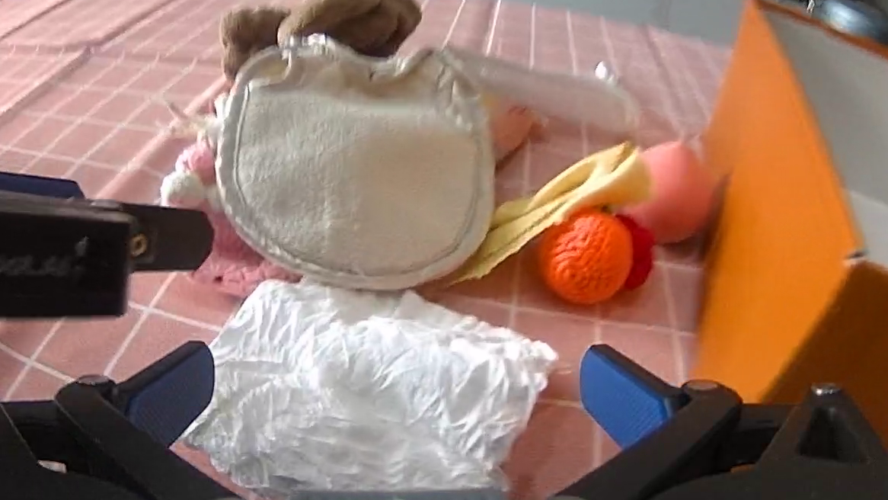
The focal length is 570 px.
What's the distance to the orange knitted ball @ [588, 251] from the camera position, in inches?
9 inches
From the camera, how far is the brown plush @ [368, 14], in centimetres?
35 centimetres
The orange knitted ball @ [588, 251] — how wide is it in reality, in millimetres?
42 millimetres
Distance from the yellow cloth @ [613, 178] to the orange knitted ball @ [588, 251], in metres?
0.04 metres
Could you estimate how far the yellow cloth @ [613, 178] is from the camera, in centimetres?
23 centimetres
